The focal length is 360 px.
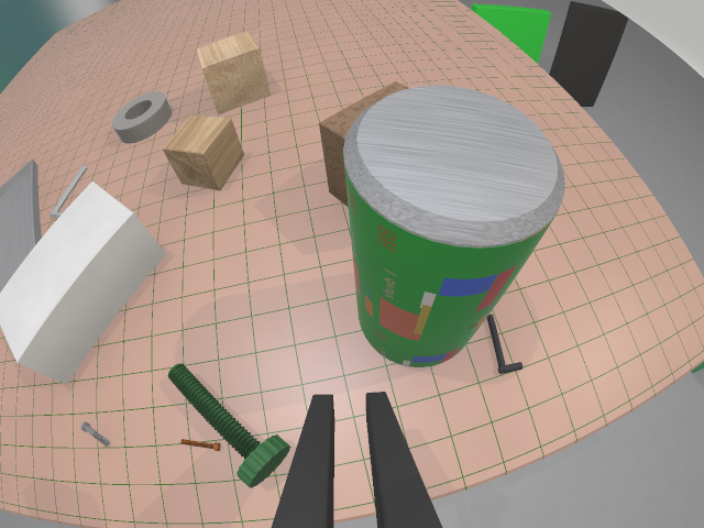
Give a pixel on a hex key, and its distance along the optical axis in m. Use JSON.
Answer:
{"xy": [499, 351], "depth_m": 0.179}

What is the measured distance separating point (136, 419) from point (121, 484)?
4.2cm

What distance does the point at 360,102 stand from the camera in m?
0.201

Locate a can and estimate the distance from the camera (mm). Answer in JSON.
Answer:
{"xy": [442, 215], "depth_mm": 80}

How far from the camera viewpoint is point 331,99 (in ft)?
1.002

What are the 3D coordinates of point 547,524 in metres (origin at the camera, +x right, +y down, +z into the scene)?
(0.567, 0.755, 0.745)

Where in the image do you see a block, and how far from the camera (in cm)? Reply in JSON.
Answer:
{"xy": [233, 72], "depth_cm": 27.8}

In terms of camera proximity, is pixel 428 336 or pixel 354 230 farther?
pixel 428 336

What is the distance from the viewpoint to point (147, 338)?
196mm

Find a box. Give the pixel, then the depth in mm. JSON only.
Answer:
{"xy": [75, 283], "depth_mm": 166}

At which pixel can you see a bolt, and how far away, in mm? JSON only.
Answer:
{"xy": [232, 430], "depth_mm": 151}

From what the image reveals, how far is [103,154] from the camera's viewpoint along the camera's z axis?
0.297 meters

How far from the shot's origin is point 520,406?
167mm

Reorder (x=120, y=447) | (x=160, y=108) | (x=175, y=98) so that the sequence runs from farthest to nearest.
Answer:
(x=175, y=98) > (x=160, y=108) > (x=120, y=447)

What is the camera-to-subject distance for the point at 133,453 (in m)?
0.160

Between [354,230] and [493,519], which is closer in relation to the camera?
[354,230]

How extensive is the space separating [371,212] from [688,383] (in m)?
1.561

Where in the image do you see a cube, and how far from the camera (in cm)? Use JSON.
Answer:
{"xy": [205, 152], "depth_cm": 22.2}

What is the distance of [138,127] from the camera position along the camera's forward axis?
0.286 metres

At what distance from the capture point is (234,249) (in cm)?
22.6

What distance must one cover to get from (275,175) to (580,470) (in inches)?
45.71

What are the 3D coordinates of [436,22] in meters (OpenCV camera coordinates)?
(0.113, -0.325, 0.400)

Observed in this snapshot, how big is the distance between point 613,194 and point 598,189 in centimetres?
1.5
